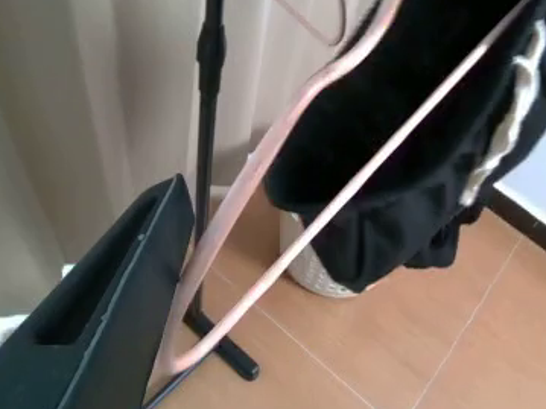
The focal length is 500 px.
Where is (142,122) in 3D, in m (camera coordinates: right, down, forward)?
(-0.274, -0.175, 1.113)

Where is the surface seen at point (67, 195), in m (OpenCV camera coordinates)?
(-0.409, -0.018, 1.070)

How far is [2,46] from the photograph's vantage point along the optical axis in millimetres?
776

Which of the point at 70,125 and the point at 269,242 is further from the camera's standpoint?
the point at 269,242

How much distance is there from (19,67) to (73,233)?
1.526 feet

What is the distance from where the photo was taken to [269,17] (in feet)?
3.644

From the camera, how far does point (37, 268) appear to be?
1.050 metres

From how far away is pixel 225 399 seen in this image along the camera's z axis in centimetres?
117.4

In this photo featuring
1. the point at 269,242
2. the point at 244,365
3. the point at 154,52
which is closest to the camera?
the point at 154,52

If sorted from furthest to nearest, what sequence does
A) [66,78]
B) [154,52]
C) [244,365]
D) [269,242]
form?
[269,242] > [244,365] > [154,52] > [66,78]

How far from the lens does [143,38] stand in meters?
0.950

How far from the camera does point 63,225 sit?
115.5 centimetres

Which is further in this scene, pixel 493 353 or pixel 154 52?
pixel 493 353

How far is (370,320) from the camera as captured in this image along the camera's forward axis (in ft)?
4.421

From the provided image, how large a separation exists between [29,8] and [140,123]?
399 millimetres

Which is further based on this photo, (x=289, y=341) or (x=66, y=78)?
(x=289, y=341)

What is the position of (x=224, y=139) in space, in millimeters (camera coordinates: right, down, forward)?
(-124, -172, 1344)

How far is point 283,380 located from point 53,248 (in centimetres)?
60.4

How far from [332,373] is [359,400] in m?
0.095

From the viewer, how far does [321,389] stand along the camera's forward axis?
1214 millimetres

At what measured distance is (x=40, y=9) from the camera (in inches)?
28.97

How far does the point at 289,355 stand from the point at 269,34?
0.778 m

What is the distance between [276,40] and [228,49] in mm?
141
